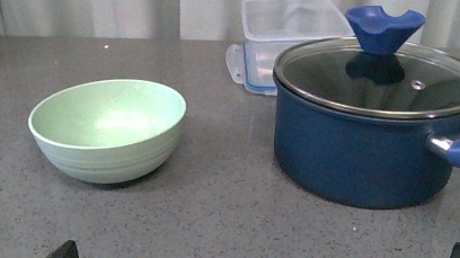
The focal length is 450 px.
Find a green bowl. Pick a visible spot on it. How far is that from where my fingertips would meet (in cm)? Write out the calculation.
Where the fingertips would meet: pixel (253, 253), depth ≈ 10.0 cm
Green bowl: pixel (106, 131), depth ≈ 44.7 cm
Ahead = object depth - fingertip depth = 44.7 - 10.0 = 34.7 cm
Right of the fingertips ≈ -11.9 cm
Down from the fingertips ≈ -4.4 cm
Total distance = sqrt(ahead^2 + right^2 + down^2) = sqrt(34.7^2 + (-11.9)^2 + (-4.4)^2) = 36.9 cm
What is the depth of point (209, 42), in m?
0.738
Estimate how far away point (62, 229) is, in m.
0.342
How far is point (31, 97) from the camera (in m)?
0.551
